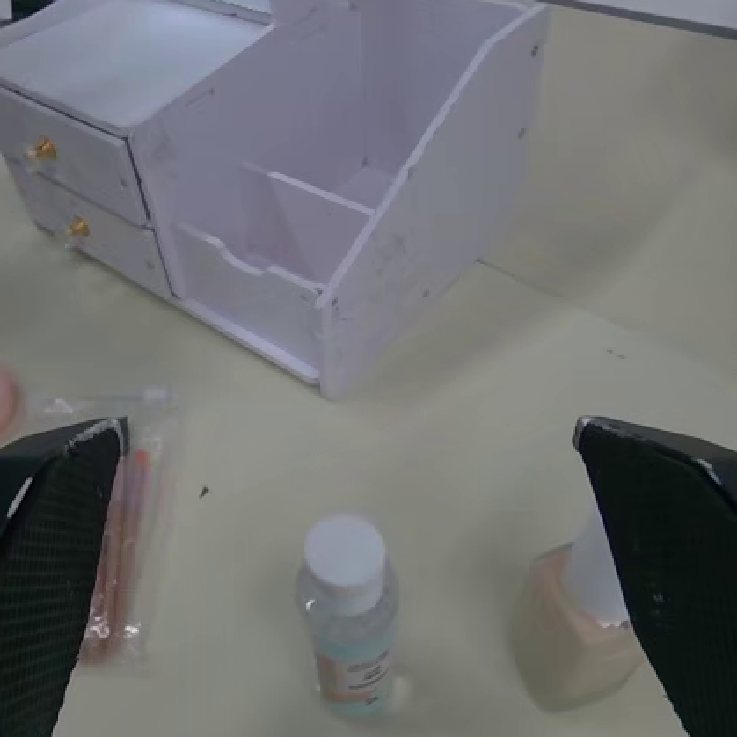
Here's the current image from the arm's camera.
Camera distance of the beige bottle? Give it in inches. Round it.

~8 inches

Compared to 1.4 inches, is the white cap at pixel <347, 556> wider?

No

